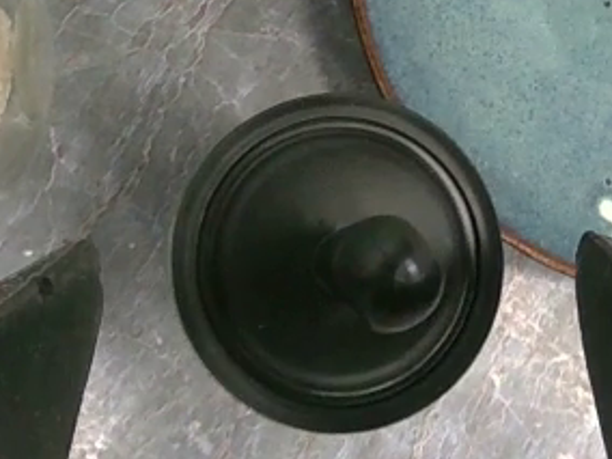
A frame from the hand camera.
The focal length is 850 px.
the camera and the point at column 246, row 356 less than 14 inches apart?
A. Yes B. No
A
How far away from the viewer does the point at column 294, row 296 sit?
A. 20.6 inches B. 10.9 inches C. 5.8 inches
C
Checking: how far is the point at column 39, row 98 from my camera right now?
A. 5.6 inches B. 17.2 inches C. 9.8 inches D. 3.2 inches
C
